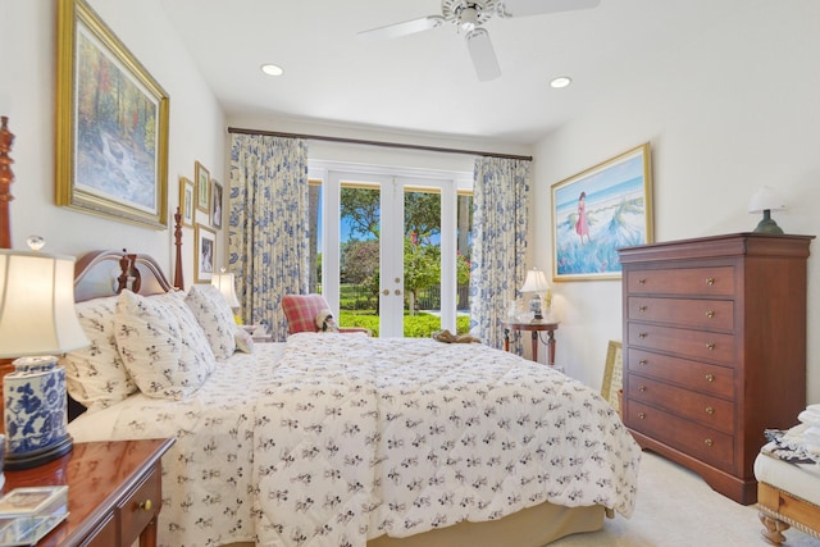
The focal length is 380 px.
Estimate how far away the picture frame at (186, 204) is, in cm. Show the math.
Opposite edges: (186, 177), (186, 225)
Real size ≈ 36.1 cm
Apparent size = 225 − 177 = 48 px
Distance from the camera = focal length × real size / apparent size = 380 × 36.1 / 48 = 285.8 cm
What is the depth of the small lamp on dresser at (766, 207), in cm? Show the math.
Opposite edges: (766, 186), (766, 233)
Real size ≈ 26.1 cm
Apparent size = 233 − 186 = 47 px
Distance from the camera = focal length × real size / apparent size = 380 × 26.1 / 47 = 211.0 cm
